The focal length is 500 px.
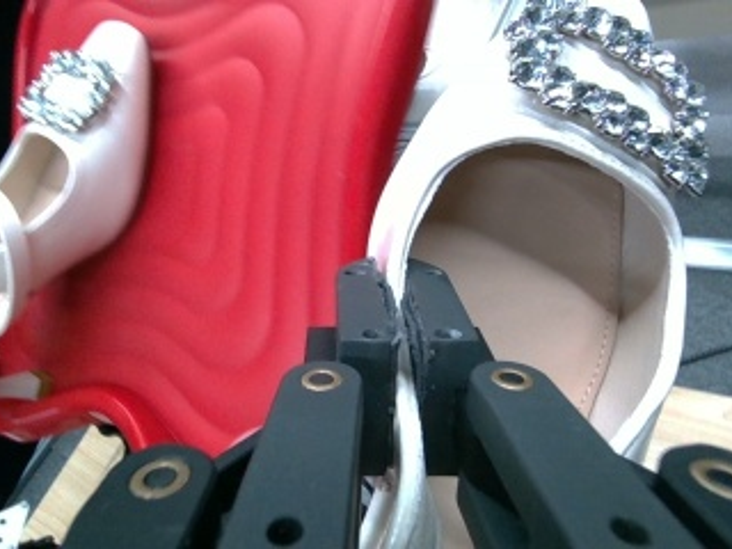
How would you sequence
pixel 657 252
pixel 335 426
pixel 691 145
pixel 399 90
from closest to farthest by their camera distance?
pixel 335 426 → pixel 691 145 → pixel 657 252 → pixel 399 90

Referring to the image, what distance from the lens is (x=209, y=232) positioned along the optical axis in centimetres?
24.0

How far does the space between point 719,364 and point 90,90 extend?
128.1cm

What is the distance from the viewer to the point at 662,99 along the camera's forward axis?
109mm

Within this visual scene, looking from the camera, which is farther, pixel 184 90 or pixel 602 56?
pixel 184 90

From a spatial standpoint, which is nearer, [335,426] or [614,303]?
[335,426]

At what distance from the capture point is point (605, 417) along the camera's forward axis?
0.129 meters

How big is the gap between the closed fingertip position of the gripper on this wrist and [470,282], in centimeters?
5.2

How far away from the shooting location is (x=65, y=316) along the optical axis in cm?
28.1

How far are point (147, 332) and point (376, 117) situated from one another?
0.525 ft

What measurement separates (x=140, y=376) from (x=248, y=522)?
0.231m

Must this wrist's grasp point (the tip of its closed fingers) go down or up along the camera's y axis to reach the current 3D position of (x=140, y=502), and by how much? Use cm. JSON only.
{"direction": "down", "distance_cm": 1.8}

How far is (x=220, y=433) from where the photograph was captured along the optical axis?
0.225 metres

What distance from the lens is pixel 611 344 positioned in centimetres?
13.9

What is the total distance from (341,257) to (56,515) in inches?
24.67

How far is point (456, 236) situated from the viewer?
15.7 centimetres

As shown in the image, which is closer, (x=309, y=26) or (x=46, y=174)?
(x=309, y=26)

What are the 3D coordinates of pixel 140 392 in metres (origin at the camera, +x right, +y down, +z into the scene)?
(-0.116, 0.061, 0.251)

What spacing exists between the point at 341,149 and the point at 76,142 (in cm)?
12.7

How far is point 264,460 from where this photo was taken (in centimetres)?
5.7

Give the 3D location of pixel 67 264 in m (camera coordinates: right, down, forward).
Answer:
(-0.149, -0.005, 0.242)

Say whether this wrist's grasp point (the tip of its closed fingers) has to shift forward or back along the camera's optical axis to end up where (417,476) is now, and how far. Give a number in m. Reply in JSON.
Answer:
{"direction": "back", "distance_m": 0.032}

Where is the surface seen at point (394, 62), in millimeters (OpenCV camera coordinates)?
(11, -82, 194)

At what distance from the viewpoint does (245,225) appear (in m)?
0.231

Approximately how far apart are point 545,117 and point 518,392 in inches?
2.48

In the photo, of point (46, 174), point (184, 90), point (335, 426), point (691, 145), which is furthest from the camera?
point (46, 174)

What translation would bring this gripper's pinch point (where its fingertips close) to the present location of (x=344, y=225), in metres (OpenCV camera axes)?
(-0.013, -0.026, 0.090)
